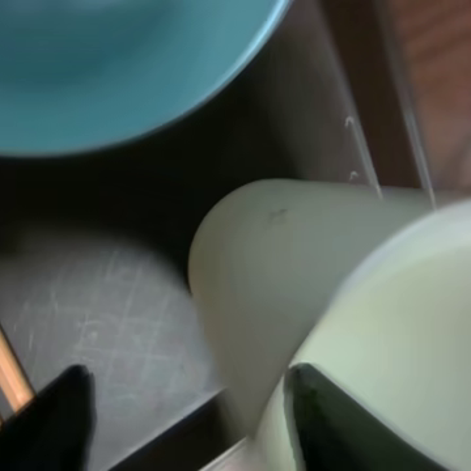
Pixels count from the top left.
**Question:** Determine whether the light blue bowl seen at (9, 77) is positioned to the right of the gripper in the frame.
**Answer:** no

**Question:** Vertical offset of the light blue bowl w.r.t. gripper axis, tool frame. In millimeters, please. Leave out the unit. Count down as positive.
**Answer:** -60

